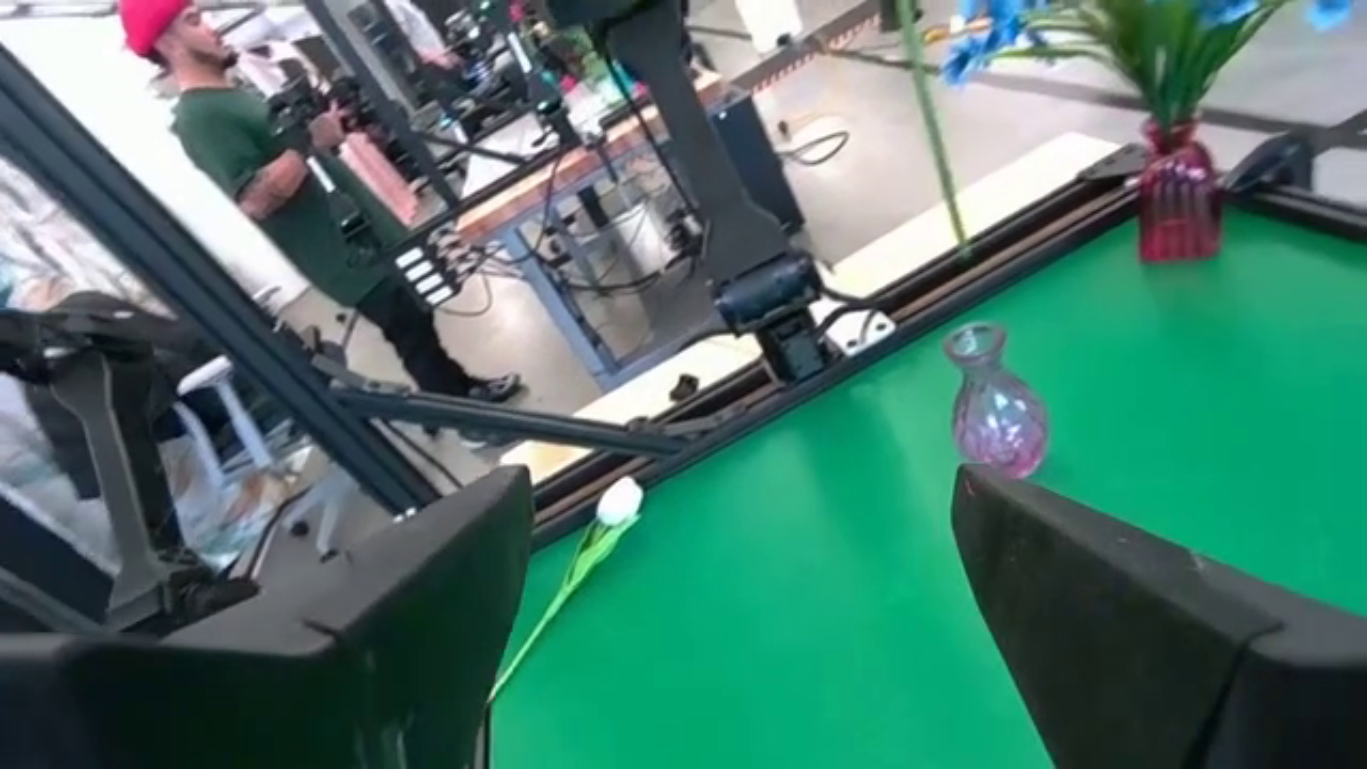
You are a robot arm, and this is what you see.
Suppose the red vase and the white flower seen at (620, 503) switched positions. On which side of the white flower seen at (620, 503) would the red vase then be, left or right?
left
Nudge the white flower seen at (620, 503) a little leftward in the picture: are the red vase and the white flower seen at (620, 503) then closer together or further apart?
further apart
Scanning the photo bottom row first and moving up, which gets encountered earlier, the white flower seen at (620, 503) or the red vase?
the white flower
